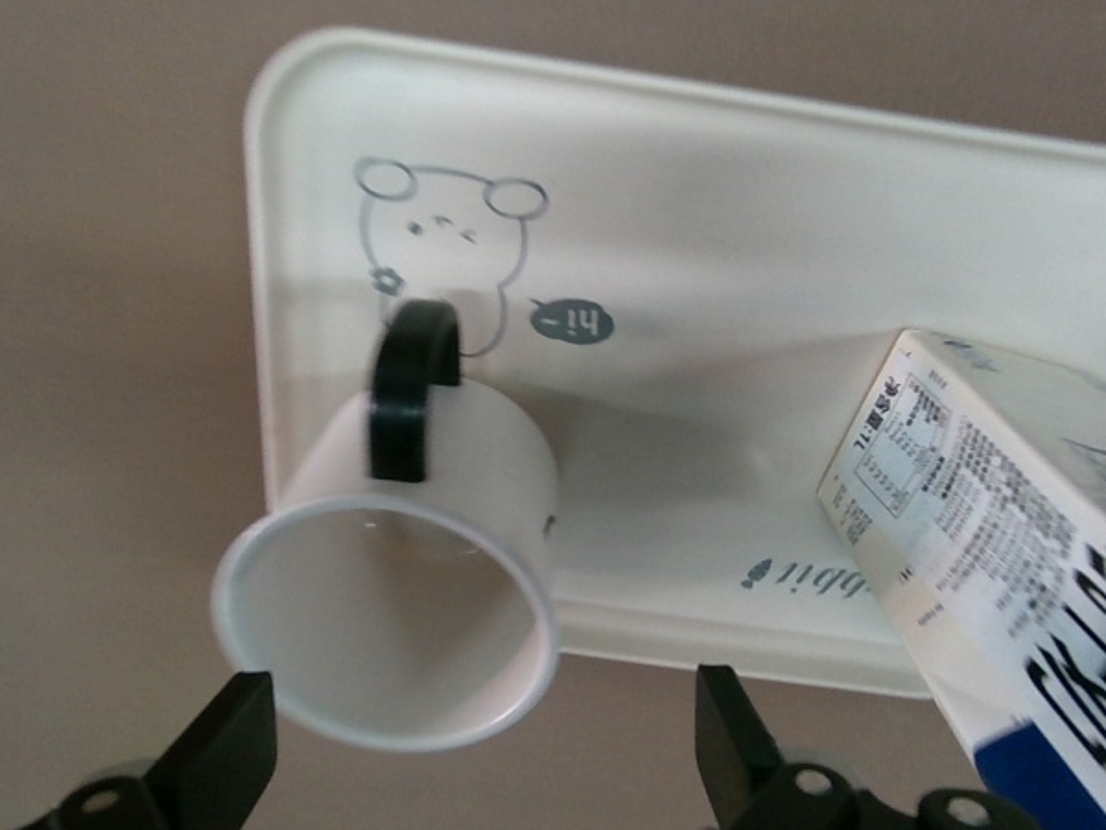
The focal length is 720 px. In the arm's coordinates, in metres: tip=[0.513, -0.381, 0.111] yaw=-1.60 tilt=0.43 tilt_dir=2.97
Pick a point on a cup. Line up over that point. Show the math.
Cup: at (441, 598)
Going straight down, the gripper lands at: (524, 431)
Offset right in the picture ~ -0.030 m
Offset up in the picture ~ -0.056 m
Picture right, in the arm's axes = (cos(yaw), sin(yaw)) = (cos(-1.60), sin(-1.60)) = (-0.029, -1.000)
Picture up, in the arm's axes = (-sin(yaw), cos(yaw)) = (1.000, -0.029)
Move = offset right * picture right + offset up * picture up = -0.030 * (-0.029, -1.000) + (-0.056) * (1.000, -0.029) = (-0.055, 0.032) m
Goal = tip + move = (0.513, -0.381) + (-0.055, 0.032) = (0.458, -0.349) m
Distance to move = sqrt((-0.055)**2 + 0.032**2) = 0.064 m
Already lined up (within 0.02 m)? 0.064 >= 0.02, so no
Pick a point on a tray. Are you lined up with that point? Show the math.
Tray: at (686, 268)
Going straight down, the gripper lands at: (524, 431)
Offset right in the picture ~ 0.054 m
Offset up in the picture ~ 0.062 m
Picture right, in the arm's axes = (cos(yaw), sin(yaw)) = (cos(-1.60), sin(-1.60)) = (-0.029, -1.000)
Picture up, in the arm's axes = (-sin(yaw), cos(yaw)) = (1.000, -0.029)
Move = offset right * picture right + offset up * picture up = 0.054 * (-0.029, -1.000) + 0.062 * (1.000, -0.029) = (0.060, -0.056) m
Goal = tip + move = (0.513, -0.381) + (0.060, -0.056) = (0.573, -0.437) m
Distance to move = sqrt(0.060**2 + (-0.056)**2) = 0.082 m
Lined up (within 0.02 m)? 0.082 >= 0.02, so no
